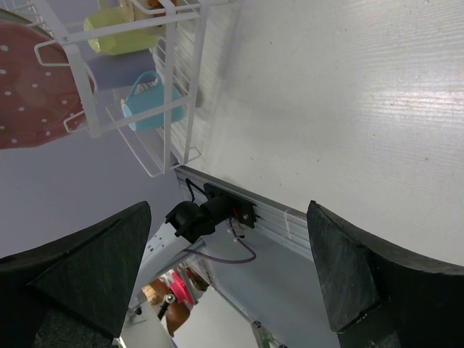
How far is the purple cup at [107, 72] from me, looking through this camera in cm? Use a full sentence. The camera sees the purple cup at [107, 72] at a depth of 56.7 centimeters.
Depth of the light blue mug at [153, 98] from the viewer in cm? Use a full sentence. The z-distance from the camera to the light blue mug at [153, 98] is 56.2 centimeters.
